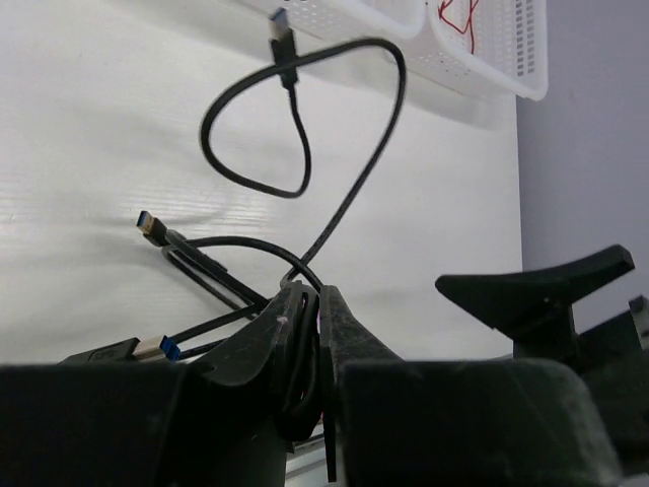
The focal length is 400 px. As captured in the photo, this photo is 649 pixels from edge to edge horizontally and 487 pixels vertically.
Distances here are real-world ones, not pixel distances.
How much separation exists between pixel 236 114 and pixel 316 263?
0.17 m

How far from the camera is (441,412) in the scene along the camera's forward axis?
0.03 metres

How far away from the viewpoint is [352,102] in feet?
1.52

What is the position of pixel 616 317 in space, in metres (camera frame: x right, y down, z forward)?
(0.185, 0.043, 0.252)

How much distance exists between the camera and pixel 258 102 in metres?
0.39

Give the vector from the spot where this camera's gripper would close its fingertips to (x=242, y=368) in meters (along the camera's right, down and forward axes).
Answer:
(-0.010, 0.006, -0.076)

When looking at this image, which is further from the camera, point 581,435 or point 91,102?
point 91,102

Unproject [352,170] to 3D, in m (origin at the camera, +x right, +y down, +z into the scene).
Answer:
(0.029, -0.090, 0.458)

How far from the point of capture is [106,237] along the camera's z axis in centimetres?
29.8

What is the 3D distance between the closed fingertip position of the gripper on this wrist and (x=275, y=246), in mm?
236

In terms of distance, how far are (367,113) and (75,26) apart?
0.30m

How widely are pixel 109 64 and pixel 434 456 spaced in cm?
36.3

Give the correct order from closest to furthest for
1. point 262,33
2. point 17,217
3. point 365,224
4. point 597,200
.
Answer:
point 17,217 < point 262,33 < point 365,224 < point 597,200

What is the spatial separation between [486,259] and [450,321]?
0.13 m

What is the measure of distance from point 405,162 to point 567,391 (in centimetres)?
50.4

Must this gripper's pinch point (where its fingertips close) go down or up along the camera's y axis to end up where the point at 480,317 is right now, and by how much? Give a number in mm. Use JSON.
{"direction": "down", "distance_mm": 35}

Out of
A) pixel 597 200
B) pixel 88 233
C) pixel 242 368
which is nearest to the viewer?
pixel 242 368

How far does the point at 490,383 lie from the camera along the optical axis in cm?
3.3

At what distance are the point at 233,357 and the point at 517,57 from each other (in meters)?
0.65

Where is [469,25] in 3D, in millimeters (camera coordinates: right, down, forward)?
(222, -349, 615)

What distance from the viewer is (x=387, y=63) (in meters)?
0.50

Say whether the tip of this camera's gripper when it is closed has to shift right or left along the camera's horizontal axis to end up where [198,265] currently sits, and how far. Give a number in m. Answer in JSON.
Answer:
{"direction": "left", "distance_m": 0.104}

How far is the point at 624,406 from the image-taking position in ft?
0.60

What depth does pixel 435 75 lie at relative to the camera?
52.7 cm

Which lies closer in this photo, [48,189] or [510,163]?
[48,189]

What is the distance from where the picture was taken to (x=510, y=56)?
58.2cm

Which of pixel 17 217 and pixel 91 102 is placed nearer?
pixel 17 217
